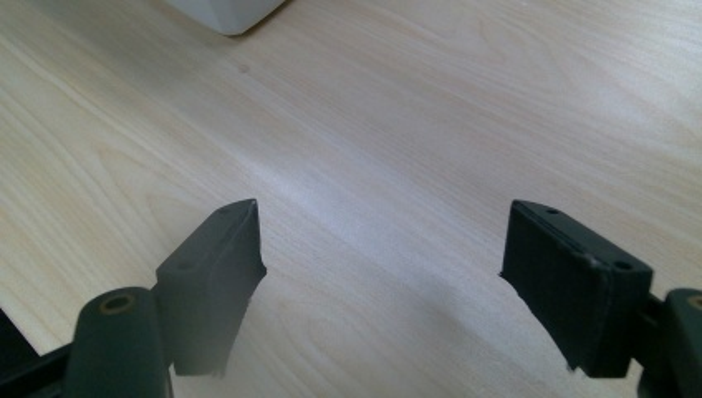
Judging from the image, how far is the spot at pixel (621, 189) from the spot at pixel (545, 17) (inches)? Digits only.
4.2

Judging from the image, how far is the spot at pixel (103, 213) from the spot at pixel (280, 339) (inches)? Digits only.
4.0

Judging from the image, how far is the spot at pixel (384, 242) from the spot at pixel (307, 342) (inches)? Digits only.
2.0

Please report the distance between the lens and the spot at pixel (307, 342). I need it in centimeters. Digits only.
13.8

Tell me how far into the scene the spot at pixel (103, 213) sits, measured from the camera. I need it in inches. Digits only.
6.4

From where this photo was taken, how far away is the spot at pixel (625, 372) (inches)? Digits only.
2.8

